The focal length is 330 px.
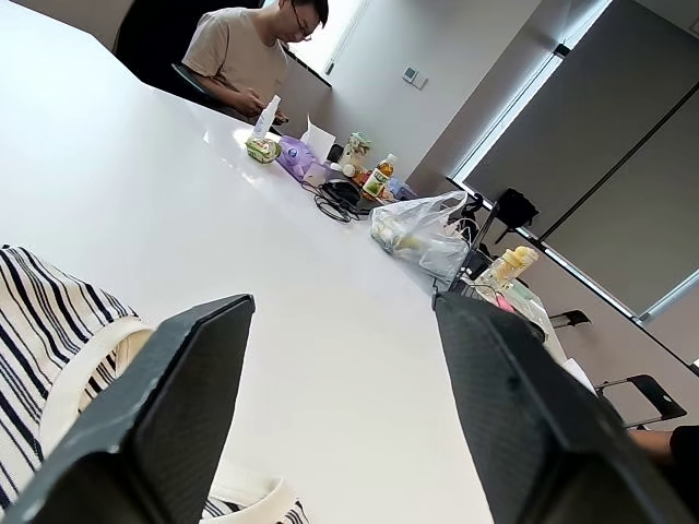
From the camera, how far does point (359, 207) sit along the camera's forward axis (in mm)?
900

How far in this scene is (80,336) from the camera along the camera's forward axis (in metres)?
0.213

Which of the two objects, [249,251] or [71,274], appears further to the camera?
[249,251]

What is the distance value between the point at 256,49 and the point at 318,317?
53.57 inches

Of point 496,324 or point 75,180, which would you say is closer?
point 496,324

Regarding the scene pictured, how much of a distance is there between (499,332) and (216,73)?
5.069 feet

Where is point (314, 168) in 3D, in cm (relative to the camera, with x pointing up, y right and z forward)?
(27.2, -8.1, 79.5)

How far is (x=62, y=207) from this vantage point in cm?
30.1

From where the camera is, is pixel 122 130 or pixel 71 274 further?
pixel 122 130

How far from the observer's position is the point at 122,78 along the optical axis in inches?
24.68

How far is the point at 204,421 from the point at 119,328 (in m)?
0.190

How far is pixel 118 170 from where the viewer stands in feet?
1.295

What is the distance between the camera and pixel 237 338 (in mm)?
93

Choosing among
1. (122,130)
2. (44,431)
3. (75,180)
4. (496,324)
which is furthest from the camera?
(122,130)

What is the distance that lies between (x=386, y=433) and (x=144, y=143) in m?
0.508

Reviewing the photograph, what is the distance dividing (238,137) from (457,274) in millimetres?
601

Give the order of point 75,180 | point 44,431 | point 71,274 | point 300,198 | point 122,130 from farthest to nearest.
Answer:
point 300,198, point 122,130, point 75,180, point 71,274, point 44,431

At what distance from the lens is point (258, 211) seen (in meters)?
0.535

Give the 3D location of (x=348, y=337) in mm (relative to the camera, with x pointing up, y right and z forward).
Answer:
(-70, 1, 413)

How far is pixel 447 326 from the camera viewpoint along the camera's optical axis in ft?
0.309

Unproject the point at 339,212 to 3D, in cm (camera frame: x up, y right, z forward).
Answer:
(16.7, -2.1, 79.3)

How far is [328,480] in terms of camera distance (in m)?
0.253

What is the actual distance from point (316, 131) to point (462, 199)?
368mm
